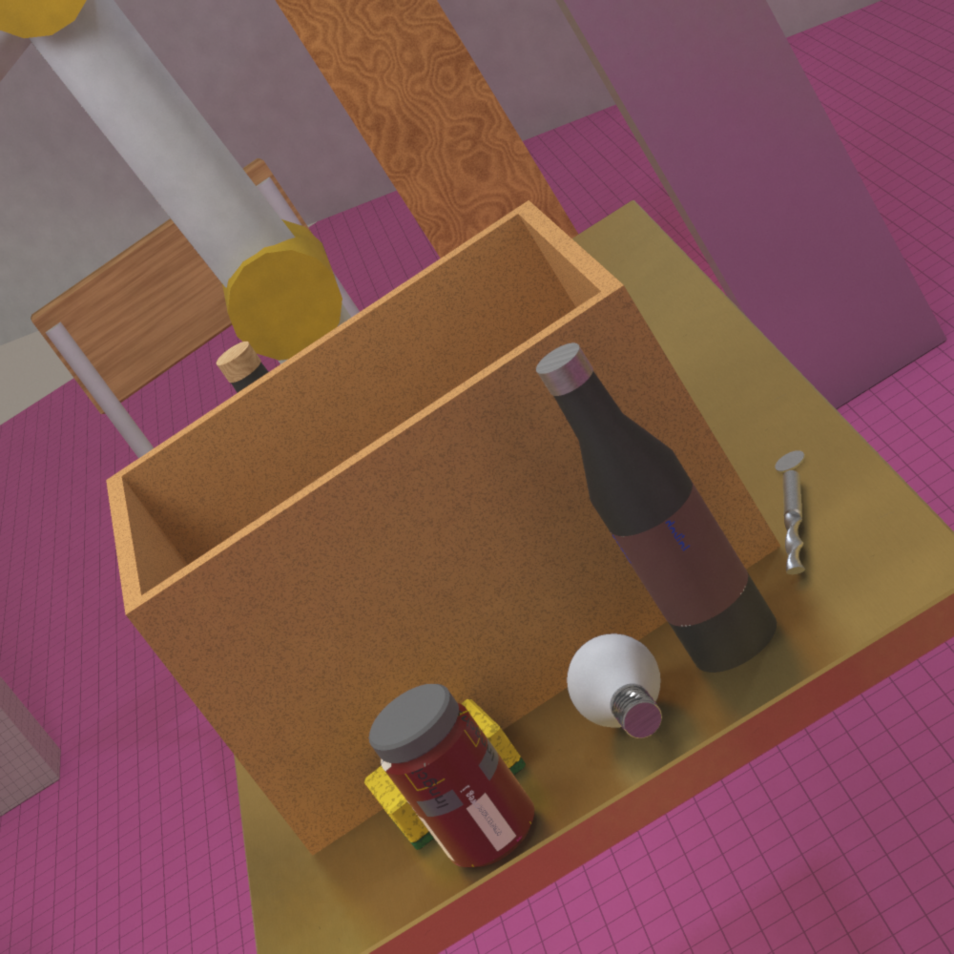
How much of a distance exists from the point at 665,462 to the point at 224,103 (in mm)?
4760

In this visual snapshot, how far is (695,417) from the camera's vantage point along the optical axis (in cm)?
137.7

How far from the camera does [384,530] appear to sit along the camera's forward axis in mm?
1357

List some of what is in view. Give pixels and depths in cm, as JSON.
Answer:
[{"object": "coin", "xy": [790, 462], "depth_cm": 150.4}]

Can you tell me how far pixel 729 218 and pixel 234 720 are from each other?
6.704 ft

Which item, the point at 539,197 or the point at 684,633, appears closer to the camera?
the point at 684,633

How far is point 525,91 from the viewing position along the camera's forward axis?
5454mm

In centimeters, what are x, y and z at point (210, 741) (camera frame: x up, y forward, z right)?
(-46.2, 366.8, -46.5)

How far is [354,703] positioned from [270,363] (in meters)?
3.84

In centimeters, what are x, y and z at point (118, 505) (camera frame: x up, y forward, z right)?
(-2.0, 151.6, -25.8)

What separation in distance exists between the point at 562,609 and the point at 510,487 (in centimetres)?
9.6

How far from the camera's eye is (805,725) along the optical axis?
1.29 meters

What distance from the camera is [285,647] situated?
136.9cm

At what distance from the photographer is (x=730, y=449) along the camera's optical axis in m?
1.57

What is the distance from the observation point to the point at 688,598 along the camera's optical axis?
1308 mm

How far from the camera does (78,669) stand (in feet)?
13.97

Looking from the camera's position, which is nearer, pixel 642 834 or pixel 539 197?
pixel 642 834

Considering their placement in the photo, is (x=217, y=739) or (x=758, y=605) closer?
(x=758, y=605)
